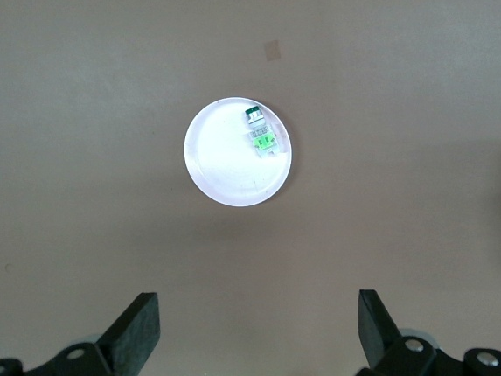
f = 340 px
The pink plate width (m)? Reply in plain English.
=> For the pink plate, the width is 0.185 metres.
